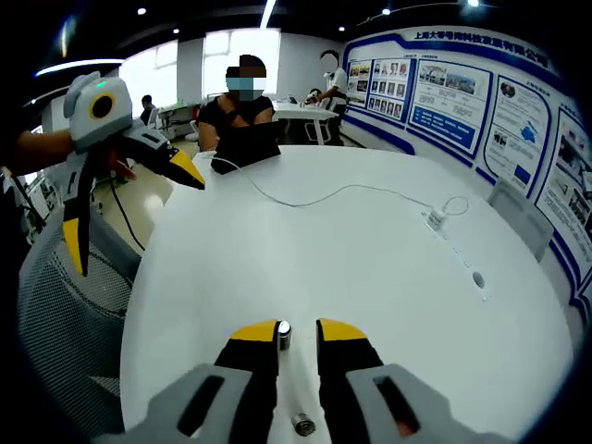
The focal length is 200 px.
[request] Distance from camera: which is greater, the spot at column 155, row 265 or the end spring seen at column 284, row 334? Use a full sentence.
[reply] Looking at the spot at column 155, row 265 and the end spring seen at column 284, row 334, the one further back is the spot at column 155, row 265.
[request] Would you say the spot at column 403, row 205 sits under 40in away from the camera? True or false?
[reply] True.
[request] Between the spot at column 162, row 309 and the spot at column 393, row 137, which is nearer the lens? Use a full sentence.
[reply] In this photo, of the spot at column 393, row 137 and the spot at column 162, row 309, the one closer to the camera is the spot at column 162, row 309.
